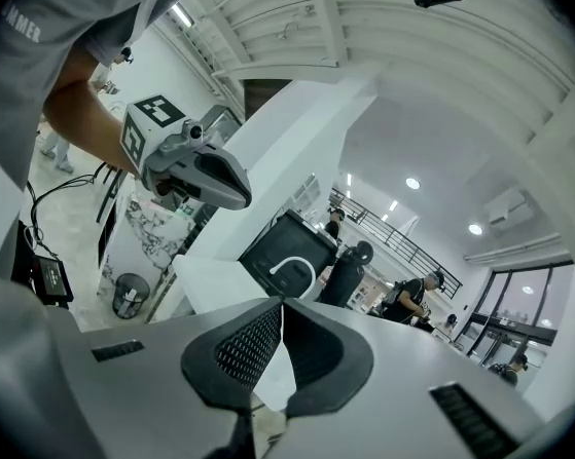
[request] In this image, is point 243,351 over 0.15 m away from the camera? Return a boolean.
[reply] False
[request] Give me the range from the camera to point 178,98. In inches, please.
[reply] About 85.9 in
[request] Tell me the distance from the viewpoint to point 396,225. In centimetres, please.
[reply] About 554.1 cm
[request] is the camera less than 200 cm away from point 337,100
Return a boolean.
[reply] True
